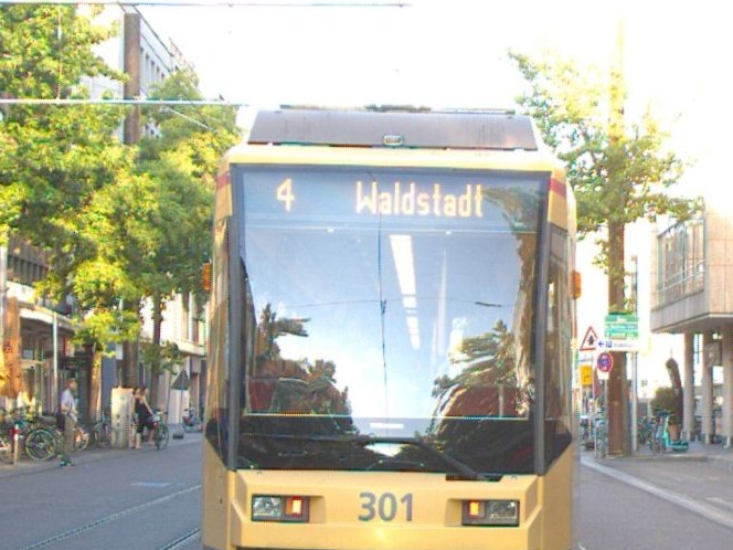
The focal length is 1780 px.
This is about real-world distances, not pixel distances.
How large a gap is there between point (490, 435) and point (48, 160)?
86.6 ft

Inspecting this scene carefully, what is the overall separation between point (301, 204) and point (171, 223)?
39.5m

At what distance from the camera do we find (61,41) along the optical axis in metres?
35.8

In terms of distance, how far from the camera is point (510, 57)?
5010 cm

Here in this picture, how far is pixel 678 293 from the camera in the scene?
61675mm

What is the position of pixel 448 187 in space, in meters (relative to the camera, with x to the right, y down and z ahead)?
(0.50, -0.50, 10.78)

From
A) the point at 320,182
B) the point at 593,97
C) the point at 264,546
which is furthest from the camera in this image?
the point at 593,97

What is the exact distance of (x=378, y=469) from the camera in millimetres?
10076

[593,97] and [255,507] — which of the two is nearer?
[255,507]

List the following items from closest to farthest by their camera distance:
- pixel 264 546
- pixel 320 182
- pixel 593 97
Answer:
pixel 264 546, pixel 320 182, pixel 593 97

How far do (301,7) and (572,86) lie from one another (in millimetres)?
20652

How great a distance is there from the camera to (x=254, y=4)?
96.2 ft

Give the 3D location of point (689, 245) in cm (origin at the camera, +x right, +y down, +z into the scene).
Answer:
(1071, -93, 5870)

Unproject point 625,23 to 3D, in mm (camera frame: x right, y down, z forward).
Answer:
(7772, -7167, 53573)

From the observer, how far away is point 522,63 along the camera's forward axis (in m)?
50.4

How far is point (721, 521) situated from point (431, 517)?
15.5 meters

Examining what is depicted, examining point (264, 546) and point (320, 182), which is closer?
point (264, 546)

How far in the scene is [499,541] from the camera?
984cm

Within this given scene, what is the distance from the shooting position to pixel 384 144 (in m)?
11.2

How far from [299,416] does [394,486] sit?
252 centimetres

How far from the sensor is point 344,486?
996 centimetres

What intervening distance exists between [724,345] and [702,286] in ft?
10.5
